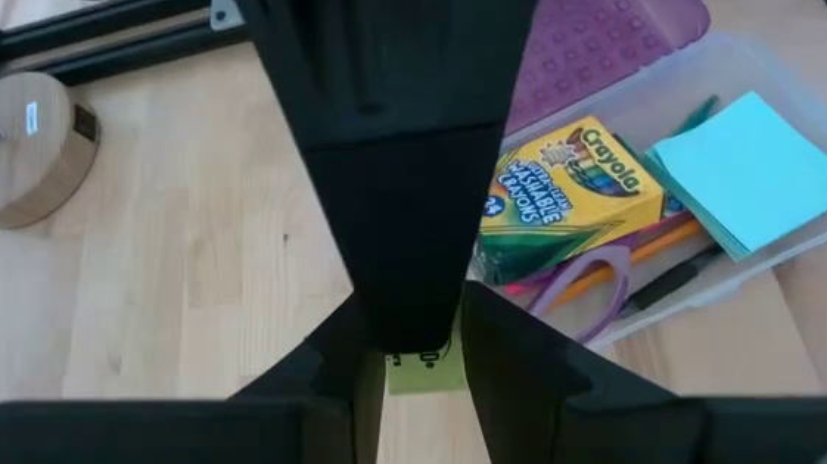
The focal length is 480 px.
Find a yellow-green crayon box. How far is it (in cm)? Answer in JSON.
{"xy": [575, 195], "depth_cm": 26.6}
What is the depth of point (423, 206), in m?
0.06
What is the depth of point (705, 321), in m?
0.27
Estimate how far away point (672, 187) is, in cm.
27.3
